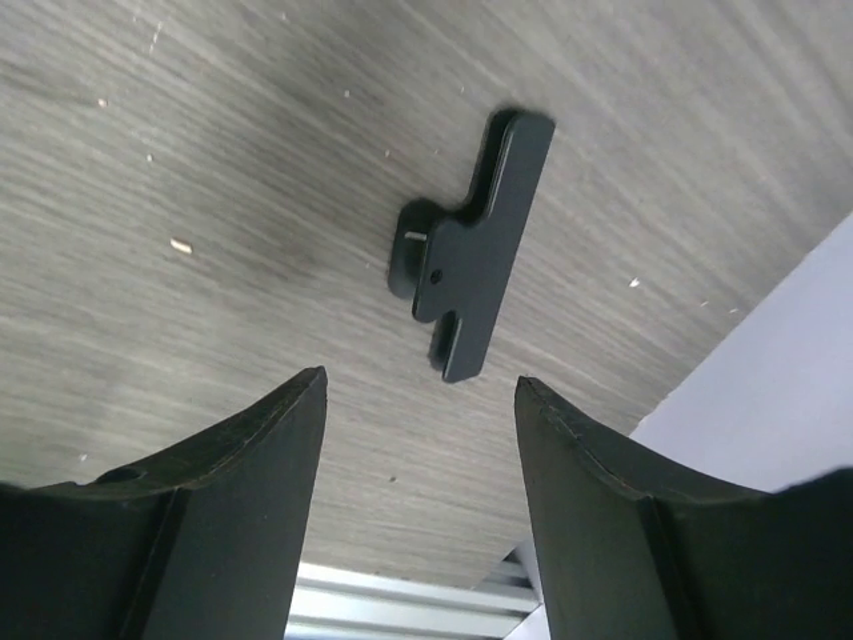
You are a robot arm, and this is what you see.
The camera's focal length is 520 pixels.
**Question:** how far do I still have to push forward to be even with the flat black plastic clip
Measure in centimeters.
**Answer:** 4.5 cm.

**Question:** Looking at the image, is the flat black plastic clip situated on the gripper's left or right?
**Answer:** Right.

